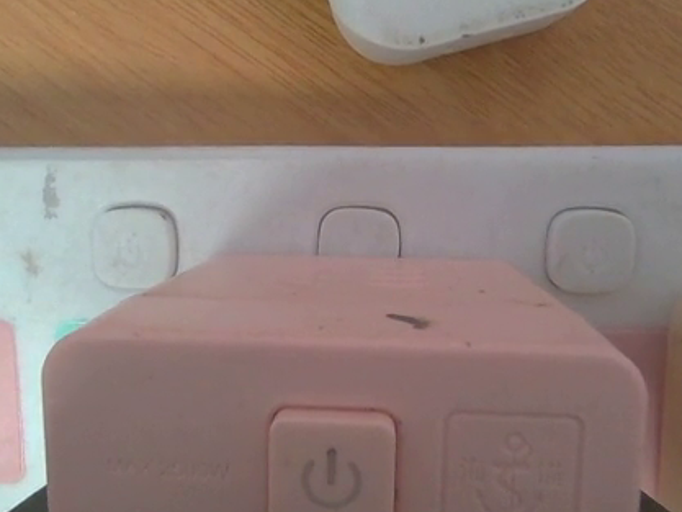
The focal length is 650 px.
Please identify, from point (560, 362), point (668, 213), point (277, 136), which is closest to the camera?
point (560, 362)

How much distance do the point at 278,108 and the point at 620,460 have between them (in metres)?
0.11

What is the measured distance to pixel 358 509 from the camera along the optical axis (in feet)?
0.20

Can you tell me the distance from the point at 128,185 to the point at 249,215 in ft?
0.08

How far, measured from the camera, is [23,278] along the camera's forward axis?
12.2cm

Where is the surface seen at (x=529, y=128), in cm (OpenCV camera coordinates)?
(4.2, -2.8, 14.3)

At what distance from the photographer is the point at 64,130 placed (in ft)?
0.48

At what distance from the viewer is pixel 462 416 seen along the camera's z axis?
6.2 centimetres

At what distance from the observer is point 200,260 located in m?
0.12

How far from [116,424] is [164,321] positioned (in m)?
0.01

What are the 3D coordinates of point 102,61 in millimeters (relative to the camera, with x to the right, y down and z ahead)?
(-54, -44, 145)

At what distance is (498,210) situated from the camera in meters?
0.12

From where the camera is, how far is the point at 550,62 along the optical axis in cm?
14.1

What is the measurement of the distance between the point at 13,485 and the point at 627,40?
15.9 centimetres

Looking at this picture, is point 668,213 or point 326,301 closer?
point 326,301

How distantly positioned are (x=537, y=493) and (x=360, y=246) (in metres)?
0.06

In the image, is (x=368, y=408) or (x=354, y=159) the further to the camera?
(x=354, y=159)

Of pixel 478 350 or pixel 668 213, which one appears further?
pixel 668 213

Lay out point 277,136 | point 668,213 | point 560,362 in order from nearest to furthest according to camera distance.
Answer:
point 560,362 < point 668,213 < point 277,136

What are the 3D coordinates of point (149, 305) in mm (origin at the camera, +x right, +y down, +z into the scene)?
(-23, 6, 76)

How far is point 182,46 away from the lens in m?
0.14

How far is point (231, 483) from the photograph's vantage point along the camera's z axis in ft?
0.21
